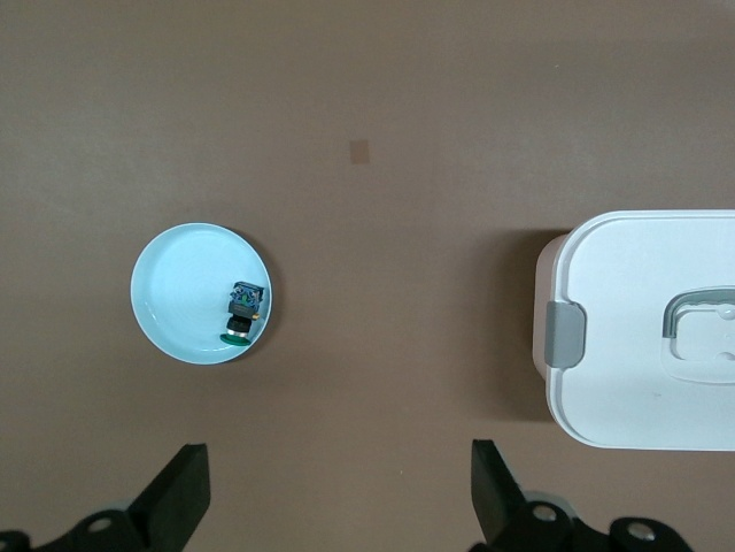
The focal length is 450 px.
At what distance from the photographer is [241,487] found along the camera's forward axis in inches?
24.44

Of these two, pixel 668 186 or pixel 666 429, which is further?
pixel 668 186

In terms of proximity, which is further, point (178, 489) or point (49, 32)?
point (49, 32)

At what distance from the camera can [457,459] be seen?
606 millimetres

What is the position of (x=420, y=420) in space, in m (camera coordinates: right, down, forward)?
(0.067, 0.188, 0.601)

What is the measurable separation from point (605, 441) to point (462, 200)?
31.3cm

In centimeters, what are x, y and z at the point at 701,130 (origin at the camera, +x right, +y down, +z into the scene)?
(40.8, -18.6, 54.5)

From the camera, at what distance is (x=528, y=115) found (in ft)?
1.806

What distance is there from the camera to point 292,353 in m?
0.596

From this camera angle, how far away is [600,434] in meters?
0.438

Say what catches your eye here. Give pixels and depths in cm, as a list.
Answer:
- blue plate [184,288]: 58.8 cm
- white box [643,345]: 42.7 cm

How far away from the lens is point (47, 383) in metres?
0.612

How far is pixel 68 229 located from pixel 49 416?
0.265 metres

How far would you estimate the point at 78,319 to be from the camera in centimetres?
60.0

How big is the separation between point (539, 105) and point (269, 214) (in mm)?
366

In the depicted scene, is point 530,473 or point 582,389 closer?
point 582,389

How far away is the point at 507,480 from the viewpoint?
0.121 meters

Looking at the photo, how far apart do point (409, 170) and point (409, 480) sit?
0.417 metres
